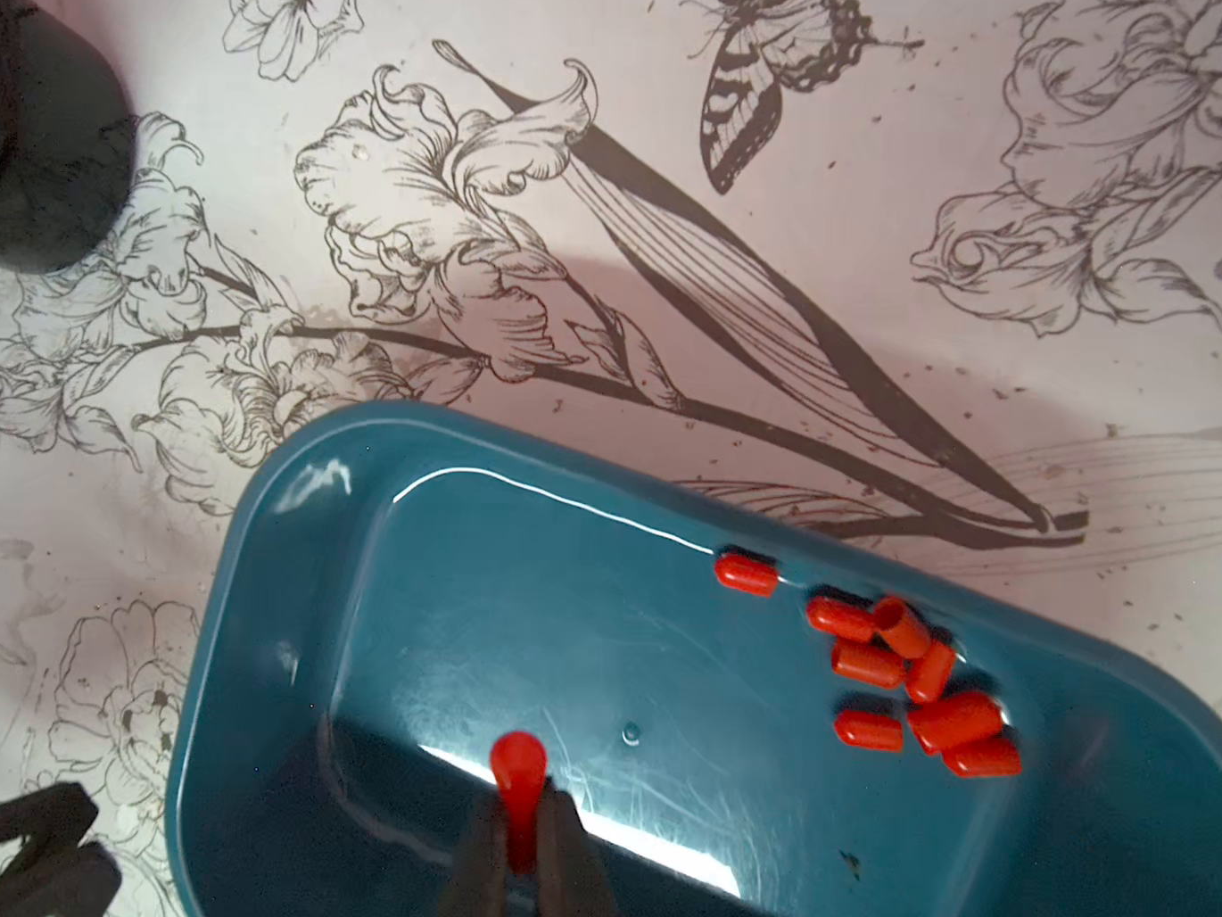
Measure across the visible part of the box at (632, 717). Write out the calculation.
Actual size ≈ 23.7 cm
Edges: (181, 717), (1218, 717)
Size in pixels = 1218 − 181 = 1037 px
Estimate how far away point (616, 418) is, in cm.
20.3
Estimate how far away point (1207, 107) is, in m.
0.166
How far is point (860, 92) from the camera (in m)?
0.183
